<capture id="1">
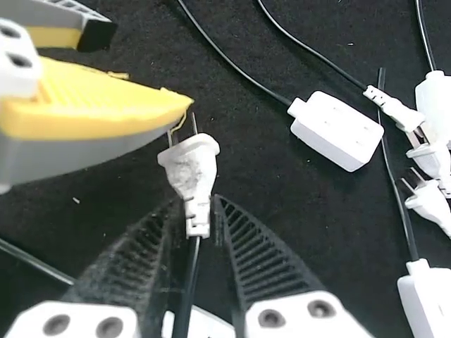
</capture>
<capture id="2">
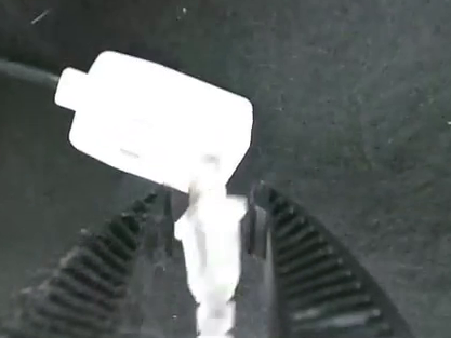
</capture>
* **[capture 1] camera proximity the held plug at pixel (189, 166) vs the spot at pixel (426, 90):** held plug at pixel (189, 166)
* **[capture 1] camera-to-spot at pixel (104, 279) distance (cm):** 8.5
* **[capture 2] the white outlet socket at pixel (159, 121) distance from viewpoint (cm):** 13.9
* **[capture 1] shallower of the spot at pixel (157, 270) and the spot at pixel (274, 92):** spot at pixel (157, 270)
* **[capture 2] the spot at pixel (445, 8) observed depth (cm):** 13.2
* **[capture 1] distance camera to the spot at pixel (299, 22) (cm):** 22.6
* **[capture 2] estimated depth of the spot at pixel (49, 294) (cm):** 9.1
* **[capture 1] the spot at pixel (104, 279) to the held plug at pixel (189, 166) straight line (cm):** 6.1
